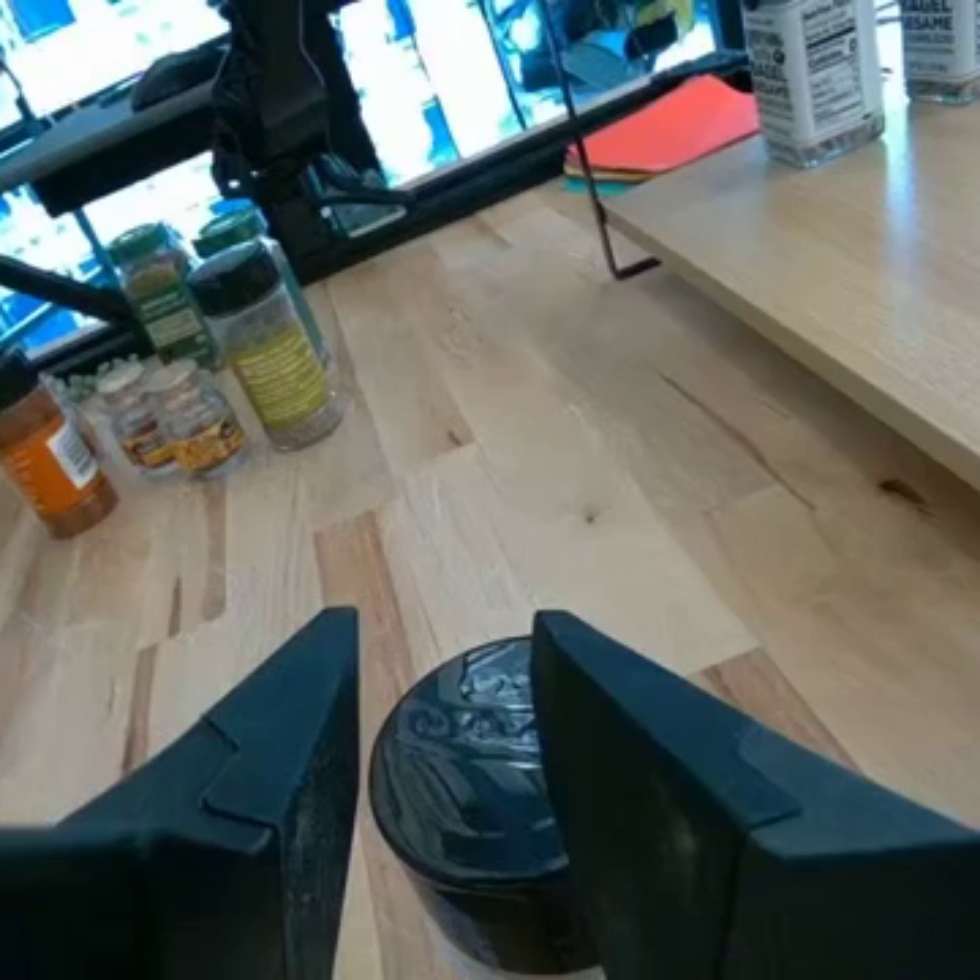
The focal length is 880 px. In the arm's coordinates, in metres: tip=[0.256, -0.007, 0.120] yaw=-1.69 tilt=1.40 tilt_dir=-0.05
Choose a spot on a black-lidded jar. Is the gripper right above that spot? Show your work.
Black-lidded jar: at (475, 790)
Going straight down, the gripper lands at: (505, 769)
Error right in the image ≈ -0.005 m
Error up in the image ≈ -0.003 m
Image right, in the arm's axes = (cos(yaw), sin(yaw)) = (cos(-1.69), sin(-1.69)) = (-0.119, -0.993)
Image up, in the arm's axes = (-sin(yaw), cos(yaw)) = (0.993, -0.119)
Move = error right × image right + error up × image up = -0.005 × (-0.119, -0.993) + (-0.003) × (0.993, -0.119) = (-0.002, 0.005) m
Target = tip + move = (0.256, -0.007) + (-0.002, 0.005) = (0.254, -0.002) m
Length of the move = √((-0.002)² + 0.005²) = 0.005 m
Lined up (within 0.02 m)? 0.005 < 0.02, so yes
